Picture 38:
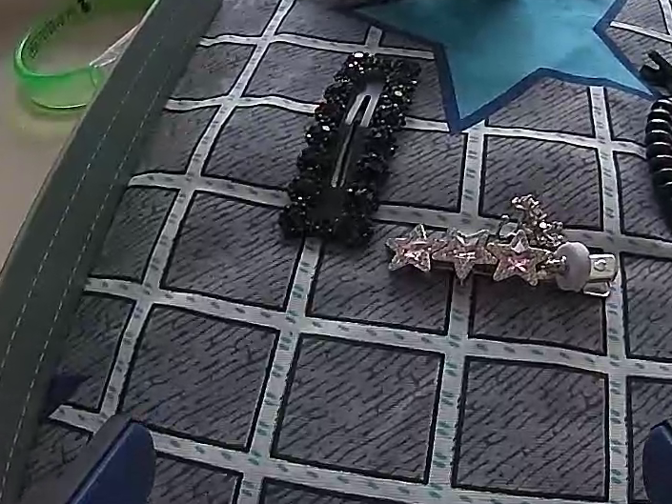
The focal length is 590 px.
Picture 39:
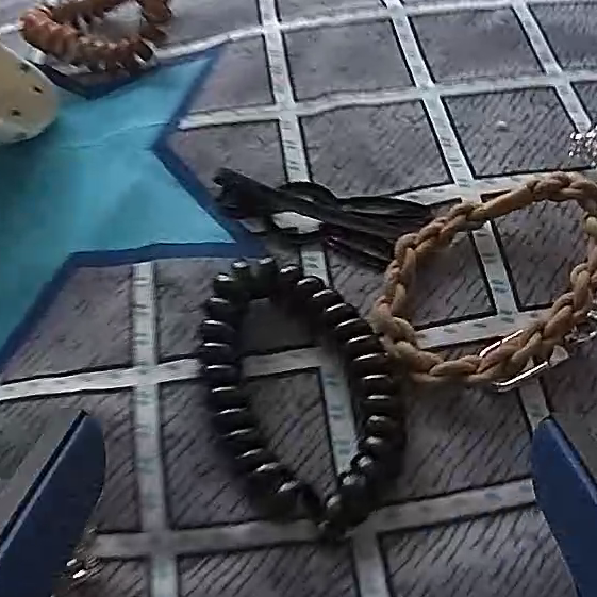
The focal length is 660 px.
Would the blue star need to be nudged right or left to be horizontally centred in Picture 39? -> right
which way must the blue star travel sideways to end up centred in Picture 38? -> left
